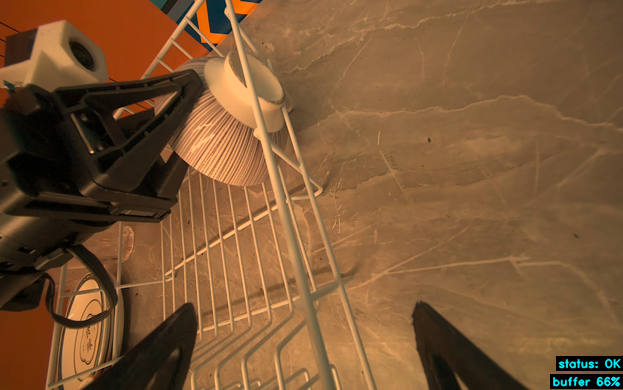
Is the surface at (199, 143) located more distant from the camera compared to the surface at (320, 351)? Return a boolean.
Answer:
True
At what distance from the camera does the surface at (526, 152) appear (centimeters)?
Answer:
14.6 cm
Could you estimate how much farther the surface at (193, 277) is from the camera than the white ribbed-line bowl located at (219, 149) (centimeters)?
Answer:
15.1 cm
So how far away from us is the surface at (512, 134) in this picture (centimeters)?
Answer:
15.2 cm
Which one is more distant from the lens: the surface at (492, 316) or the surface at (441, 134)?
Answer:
The surface at (441, 134)
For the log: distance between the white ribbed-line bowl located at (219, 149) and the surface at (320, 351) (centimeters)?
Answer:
12.9 cm
